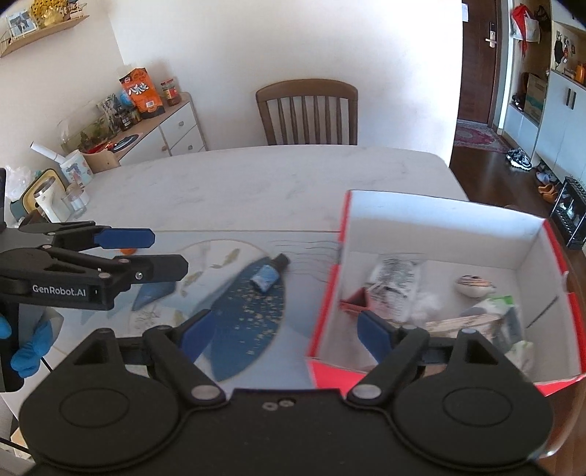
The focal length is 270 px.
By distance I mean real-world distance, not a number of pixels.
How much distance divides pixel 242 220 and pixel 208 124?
41.95 inches

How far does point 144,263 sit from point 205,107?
51.68 inches

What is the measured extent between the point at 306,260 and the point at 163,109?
112.6cm

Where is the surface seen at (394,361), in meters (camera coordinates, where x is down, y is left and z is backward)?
(0.032, -0.031, -0.069)

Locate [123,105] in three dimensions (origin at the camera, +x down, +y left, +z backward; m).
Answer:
(-0.721, 0.810, -1.040)

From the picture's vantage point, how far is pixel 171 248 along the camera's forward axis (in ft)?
1.51

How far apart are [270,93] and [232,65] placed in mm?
243

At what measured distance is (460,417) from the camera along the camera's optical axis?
0.04m

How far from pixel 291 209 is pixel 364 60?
3.017 feet

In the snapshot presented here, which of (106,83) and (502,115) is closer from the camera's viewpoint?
(106,83)

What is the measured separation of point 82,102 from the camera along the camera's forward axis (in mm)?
832

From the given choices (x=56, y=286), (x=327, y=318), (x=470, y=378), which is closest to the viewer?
(x=470, y=378)

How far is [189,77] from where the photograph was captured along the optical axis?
1.09m

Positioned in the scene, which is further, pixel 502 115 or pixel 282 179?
pixel 502 115

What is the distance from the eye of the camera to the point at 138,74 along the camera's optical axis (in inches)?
35.00

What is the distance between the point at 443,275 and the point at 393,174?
0.840ft

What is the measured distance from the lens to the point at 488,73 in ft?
5.87

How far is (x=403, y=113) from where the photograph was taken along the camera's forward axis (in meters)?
1.07

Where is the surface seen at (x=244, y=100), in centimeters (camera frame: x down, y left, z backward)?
(-71.9, 20.6, -116.6)

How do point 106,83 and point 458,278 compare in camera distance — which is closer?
point 458,278

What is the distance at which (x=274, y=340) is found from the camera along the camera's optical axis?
1.048 ft

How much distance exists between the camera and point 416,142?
3.790ft

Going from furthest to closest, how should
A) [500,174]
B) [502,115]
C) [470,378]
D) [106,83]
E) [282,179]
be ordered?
1. [502,115]
2. [500,174]
3. [106,83]
4. [282,179]
5. [470,378]
